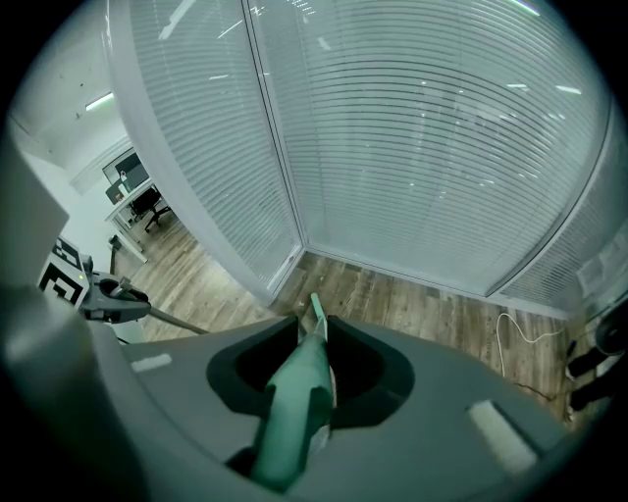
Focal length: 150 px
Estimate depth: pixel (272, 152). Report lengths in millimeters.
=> 552 millimeters.
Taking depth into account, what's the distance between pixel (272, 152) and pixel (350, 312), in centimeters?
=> 84.1 centimeters.
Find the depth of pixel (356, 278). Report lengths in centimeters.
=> 84.7 centimeters.
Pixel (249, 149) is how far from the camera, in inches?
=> 18.1 inches.
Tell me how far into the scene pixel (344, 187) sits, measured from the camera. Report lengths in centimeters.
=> 59.3 centimeters.
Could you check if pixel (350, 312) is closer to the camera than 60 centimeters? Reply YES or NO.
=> NO.
